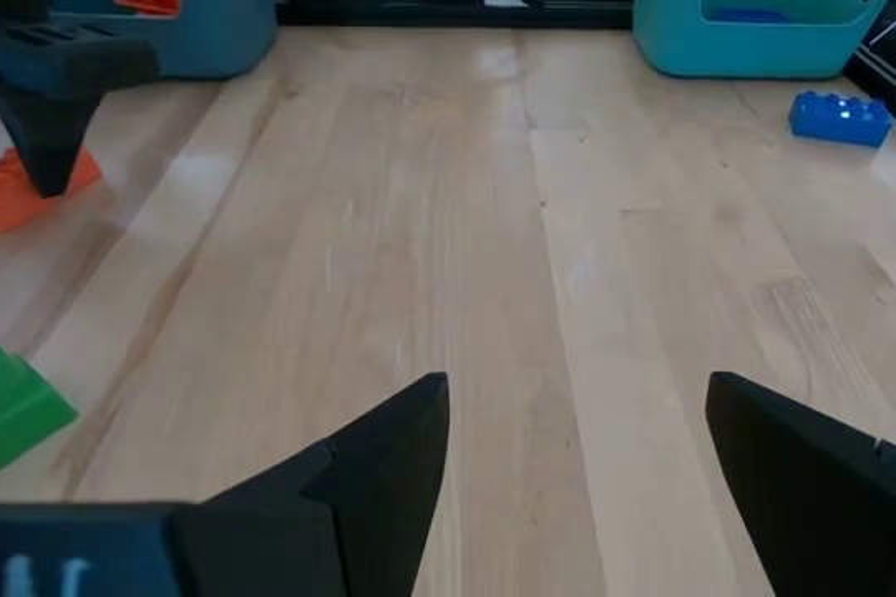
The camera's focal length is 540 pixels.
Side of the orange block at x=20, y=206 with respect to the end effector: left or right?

left

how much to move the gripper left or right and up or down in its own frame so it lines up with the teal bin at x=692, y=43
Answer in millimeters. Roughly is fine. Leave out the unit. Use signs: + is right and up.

[121, 100]

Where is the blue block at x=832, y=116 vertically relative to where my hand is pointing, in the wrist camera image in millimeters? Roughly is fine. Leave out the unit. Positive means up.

46

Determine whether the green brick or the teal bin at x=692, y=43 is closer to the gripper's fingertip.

green brick

